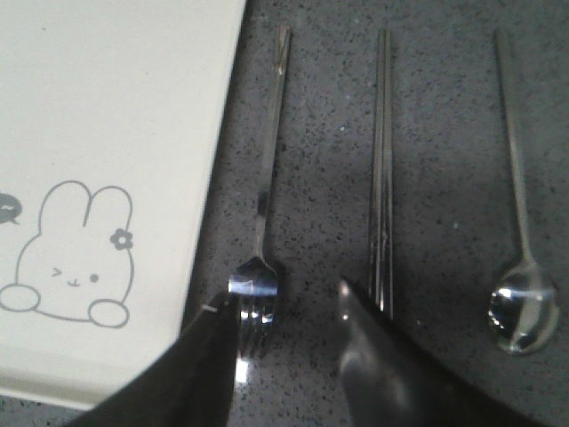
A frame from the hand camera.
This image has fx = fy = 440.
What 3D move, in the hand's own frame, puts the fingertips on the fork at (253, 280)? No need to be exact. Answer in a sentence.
In the end effector's frame, the offset from the fingertips to the fork at (253, 280) is 18 millimeters to the left, 42 millimeters down and 94 millimeters forward.
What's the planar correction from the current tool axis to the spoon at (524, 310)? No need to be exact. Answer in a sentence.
The sideways and vertical offset from the gripper's axis to the spoon at (524, 310) is 124 millimeters to the right and 64 millimeters down.
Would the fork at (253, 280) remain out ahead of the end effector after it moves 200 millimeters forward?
no
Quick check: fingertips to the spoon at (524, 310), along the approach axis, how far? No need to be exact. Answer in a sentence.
For the fingertips to be even with the spoon at (524, 310), the arm must advance 101 millimeters.
